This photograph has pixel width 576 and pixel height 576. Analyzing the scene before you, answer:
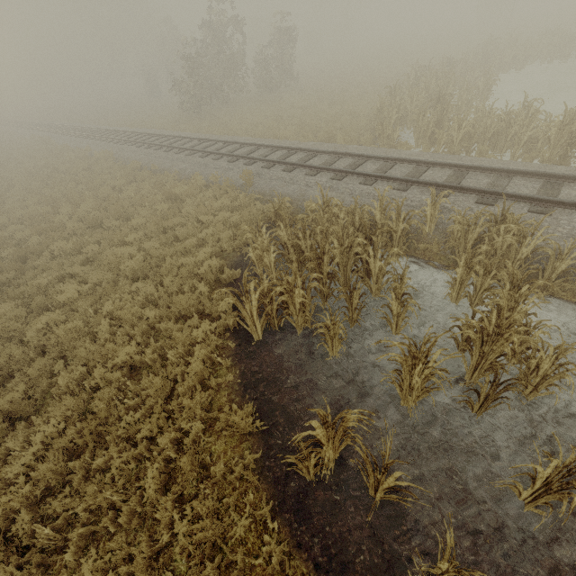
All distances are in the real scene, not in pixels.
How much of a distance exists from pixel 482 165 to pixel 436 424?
8.45 m

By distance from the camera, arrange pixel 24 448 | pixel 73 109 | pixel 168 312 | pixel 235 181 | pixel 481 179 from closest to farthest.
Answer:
pixel 24 448, pixel 168 312, pixel 481 179, pixel 235 181, pixel 73 109

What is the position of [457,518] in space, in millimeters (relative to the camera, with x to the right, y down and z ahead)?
(2317, 3153, 3934)

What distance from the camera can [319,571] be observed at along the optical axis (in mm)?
3750

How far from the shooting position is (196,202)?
12.3 metres

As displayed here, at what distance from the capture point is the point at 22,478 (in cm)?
479

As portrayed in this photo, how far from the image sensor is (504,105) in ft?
54.1

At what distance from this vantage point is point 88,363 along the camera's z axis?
22.3 ft

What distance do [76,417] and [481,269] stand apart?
8.54 meters

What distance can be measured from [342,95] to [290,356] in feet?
73.2

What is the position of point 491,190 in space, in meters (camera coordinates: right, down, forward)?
(5.68, -2.72, 8.03)

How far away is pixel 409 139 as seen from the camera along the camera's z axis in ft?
47.8

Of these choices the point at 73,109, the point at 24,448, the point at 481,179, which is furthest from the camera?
the point at 73,109

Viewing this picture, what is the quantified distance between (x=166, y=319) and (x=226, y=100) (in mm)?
25758

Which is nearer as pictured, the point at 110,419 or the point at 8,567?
the point at 8,567

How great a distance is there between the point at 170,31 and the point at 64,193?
32994mm

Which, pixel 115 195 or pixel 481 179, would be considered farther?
pixel 115 195

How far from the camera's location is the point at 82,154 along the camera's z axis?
21219 mm

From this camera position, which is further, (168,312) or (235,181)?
(235,181)

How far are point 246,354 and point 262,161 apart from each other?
996cm

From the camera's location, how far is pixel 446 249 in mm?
7578
